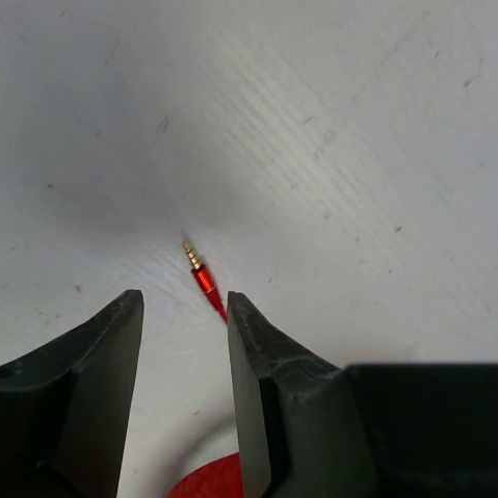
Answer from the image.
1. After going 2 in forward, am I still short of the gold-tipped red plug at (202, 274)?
no
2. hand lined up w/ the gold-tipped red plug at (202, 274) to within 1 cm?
no
